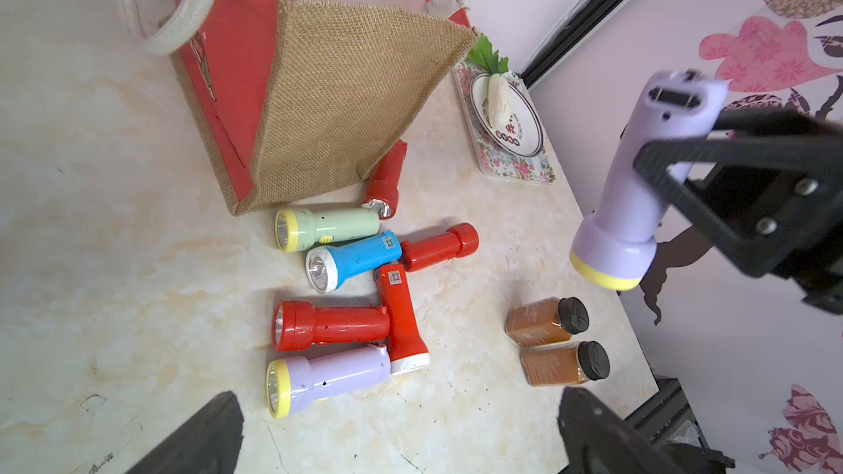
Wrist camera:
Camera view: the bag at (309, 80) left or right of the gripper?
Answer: Left
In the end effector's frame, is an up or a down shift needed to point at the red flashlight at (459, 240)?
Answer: Down
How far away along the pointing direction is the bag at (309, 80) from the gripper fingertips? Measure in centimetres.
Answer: 21 centimetres
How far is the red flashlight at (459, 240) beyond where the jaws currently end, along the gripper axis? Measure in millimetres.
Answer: 349 millimetres
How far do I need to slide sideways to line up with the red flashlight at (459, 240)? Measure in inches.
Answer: 3 inches to the right
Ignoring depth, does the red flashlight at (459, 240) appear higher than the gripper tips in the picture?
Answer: Yes
